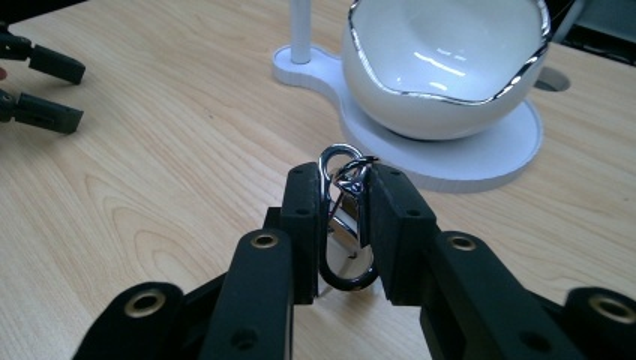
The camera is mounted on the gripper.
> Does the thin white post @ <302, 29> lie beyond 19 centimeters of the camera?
Yes.
